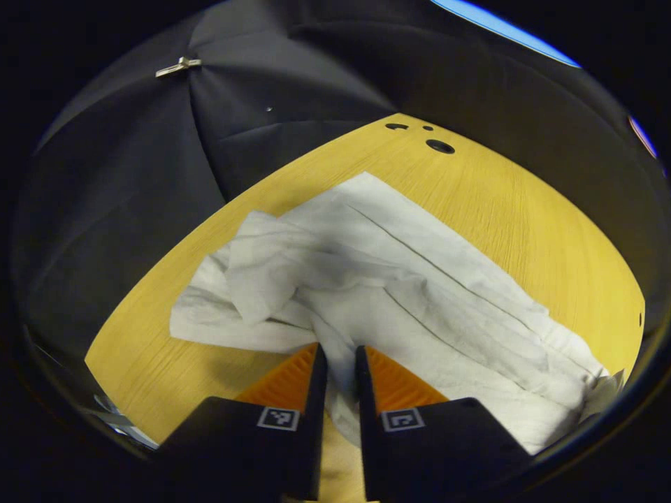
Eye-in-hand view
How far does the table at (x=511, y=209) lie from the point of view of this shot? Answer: ~24 cm
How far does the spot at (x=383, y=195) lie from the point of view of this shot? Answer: ~23 cm
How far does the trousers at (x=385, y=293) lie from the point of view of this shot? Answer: ~16 cm
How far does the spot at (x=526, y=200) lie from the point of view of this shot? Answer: ~26 cm
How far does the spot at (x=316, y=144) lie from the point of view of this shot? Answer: ~47 cm
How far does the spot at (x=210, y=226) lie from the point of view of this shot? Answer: ~21 cm
